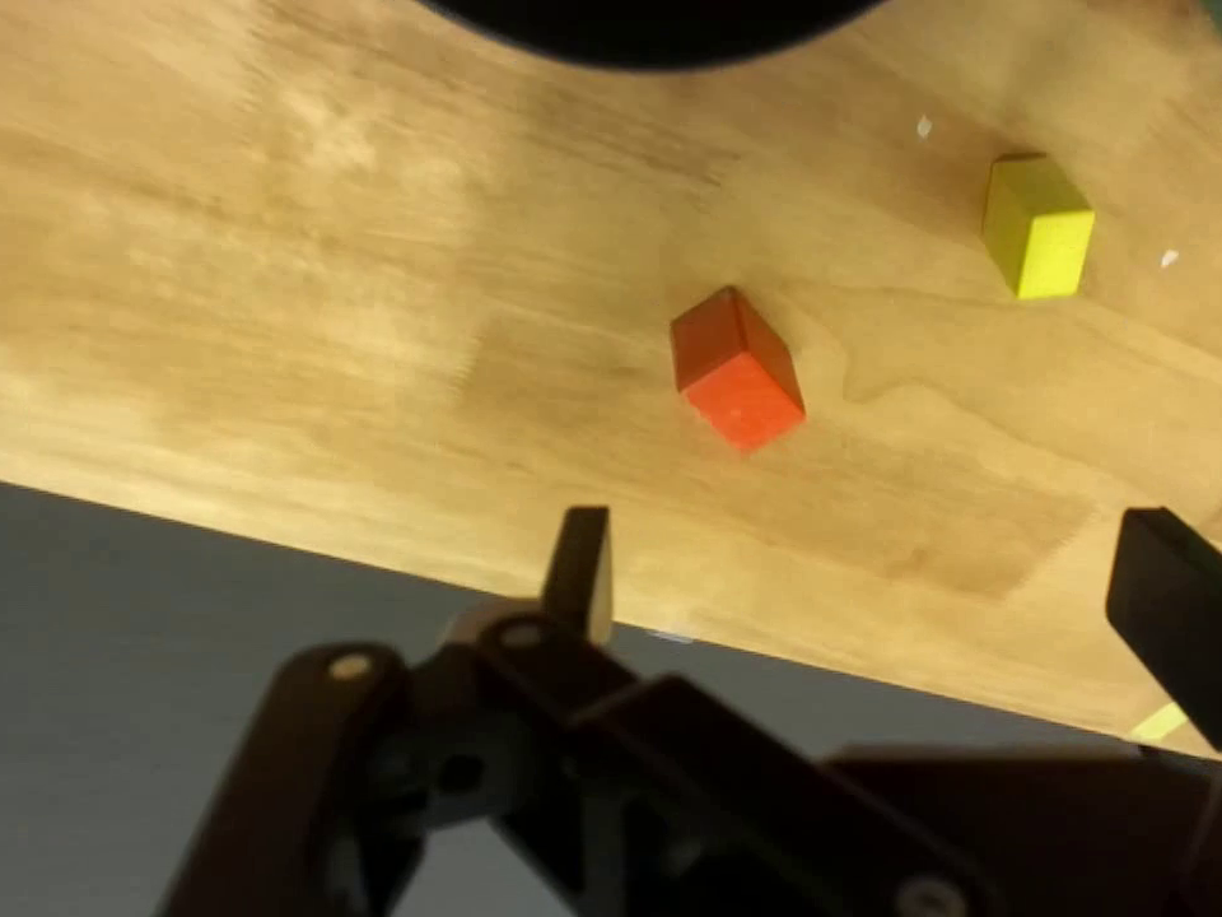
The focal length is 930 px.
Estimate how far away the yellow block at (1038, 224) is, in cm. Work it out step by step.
Real size ≈ 4.5 cm
Endpoints: (1038, 154), (1038, 298)
Size in the image = 298 − 154 = 144 px
Depth = focal length × real size ÷ size in the image = 930 × 4.5 ÷ 144 = 29.1 cm
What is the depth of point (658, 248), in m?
0.302
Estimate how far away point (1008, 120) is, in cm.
28.2
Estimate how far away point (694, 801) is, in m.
0.080
